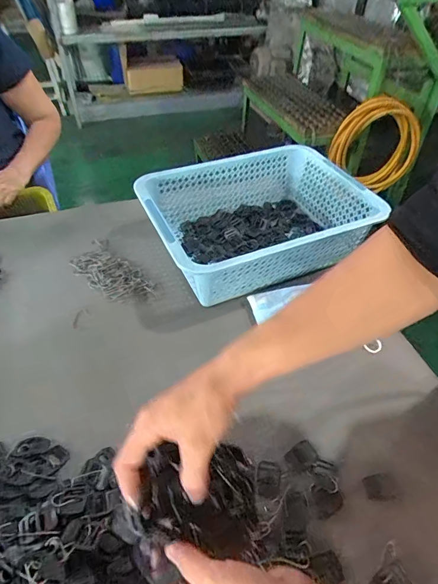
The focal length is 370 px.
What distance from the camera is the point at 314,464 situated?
1.507 feet

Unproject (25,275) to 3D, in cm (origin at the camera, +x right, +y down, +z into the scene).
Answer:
(-35.2, -3.1, 68.1)

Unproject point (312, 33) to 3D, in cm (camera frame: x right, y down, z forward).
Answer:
(60.0, -165.3, 239.2)

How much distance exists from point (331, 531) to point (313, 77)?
260.7cm

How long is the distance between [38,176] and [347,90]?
6.127 ft

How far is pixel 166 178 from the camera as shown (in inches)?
28.36

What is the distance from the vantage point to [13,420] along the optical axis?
485 millimetres

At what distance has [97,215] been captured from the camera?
0.810m

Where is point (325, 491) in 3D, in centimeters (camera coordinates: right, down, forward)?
(12.4, 23.4, 43.7)

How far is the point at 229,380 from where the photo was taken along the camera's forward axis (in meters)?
0.288

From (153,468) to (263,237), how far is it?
0.560 metres

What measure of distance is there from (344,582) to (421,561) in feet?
0.285

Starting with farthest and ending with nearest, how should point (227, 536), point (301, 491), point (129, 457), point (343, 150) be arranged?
point (343, 150)
point (301, 491)
point (227, 536)
point (129, 457)

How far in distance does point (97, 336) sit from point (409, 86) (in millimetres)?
1592

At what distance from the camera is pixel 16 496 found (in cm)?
42.5

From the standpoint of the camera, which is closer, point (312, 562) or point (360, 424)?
point (312, 562)

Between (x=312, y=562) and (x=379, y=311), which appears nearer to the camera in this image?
(x=379, y=311)

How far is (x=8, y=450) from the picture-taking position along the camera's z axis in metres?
0.463

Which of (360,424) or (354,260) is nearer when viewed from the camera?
(354,260)

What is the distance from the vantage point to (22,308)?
0.615m

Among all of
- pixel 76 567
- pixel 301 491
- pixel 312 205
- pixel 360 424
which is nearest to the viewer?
pixel 76 567

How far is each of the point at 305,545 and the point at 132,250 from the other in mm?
550

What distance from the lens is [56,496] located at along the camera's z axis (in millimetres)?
421
